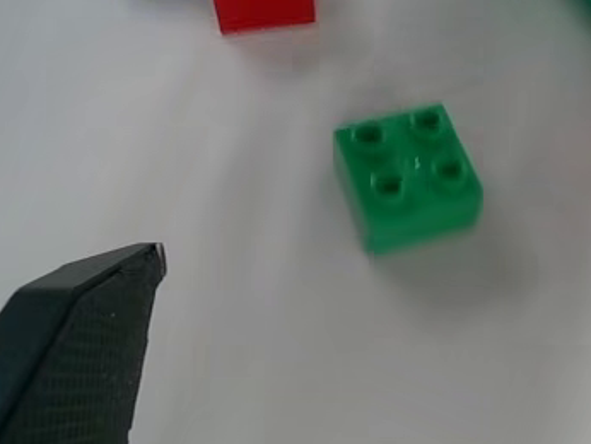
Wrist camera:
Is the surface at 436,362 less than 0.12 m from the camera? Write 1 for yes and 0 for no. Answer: 0
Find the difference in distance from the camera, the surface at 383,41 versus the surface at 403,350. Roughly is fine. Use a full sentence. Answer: Taking the surface at 403,350 as the reference, the surface at 383,41 is farther away by 0.04 m.
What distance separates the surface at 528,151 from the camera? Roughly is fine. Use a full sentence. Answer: The z-distance from the camera to the surface at 528,151 is 0.20 m.
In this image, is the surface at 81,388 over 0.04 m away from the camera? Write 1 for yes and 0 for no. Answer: 1
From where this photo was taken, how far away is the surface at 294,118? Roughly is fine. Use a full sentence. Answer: From the lens, the surface at 294,118 is about 0.21 m away.
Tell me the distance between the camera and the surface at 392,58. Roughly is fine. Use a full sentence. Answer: The surface at 392,58 lies at roughly 0.21 m from the camera.
